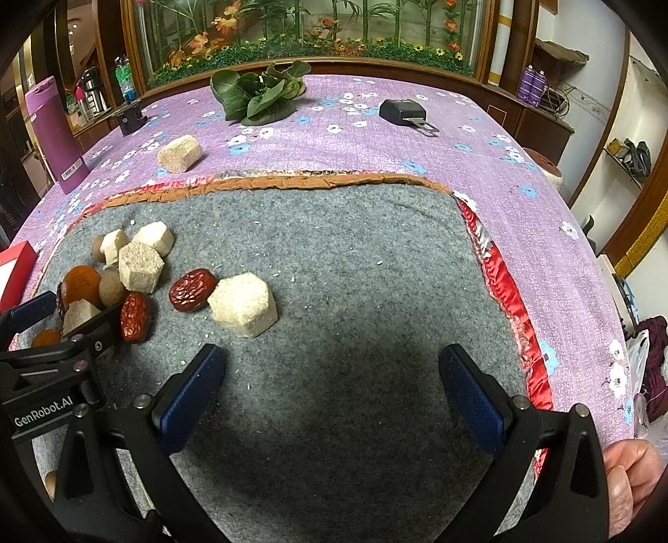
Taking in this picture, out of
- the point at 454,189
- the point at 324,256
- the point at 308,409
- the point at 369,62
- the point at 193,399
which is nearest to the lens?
the point at 193,399

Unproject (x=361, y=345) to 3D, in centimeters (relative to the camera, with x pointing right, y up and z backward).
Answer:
(1.4, -3.2, -11.2)

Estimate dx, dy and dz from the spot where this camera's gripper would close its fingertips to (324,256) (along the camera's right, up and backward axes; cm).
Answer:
(-0.5, 4.7, -1.3)

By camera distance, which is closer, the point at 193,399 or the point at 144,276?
the point at 193,399

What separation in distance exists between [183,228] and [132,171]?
7.58 inches

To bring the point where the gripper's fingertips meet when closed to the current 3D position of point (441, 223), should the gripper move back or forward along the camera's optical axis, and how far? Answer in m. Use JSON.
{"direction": "forward", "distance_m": 0.023}

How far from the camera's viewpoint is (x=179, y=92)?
89.3 centimetres

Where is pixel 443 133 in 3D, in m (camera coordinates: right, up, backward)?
(0.143, 0.180, -0.267)

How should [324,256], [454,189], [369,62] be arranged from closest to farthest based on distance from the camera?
[324,256]
[454,189]
[369,62]

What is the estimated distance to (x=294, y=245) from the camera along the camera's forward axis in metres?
0.147

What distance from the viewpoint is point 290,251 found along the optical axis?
14.5cm

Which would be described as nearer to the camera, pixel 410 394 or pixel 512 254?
pixel 410 394

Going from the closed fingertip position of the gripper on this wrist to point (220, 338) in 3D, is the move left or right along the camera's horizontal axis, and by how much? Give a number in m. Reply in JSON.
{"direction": "left", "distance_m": 0.054}

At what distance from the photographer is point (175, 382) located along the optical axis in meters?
0.073

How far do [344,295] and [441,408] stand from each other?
71 millimetres

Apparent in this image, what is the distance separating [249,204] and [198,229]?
39mm

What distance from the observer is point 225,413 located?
93mm

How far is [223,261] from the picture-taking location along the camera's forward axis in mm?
141

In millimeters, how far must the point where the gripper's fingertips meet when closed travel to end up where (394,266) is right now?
54

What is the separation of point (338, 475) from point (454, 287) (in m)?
0.108

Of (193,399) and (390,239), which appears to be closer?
(193,399)

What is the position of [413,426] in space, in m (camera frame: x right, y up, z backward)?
(0.034, -0.062, -0.089)

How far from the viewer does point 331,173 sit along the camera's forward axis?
0.177 metres

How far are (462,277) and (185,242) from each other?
6.74 inches

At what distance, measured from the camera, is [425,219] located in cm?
15.6

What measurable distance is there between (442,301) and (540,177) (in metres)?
0.243

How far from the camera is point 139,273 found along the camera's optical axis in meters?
0.112
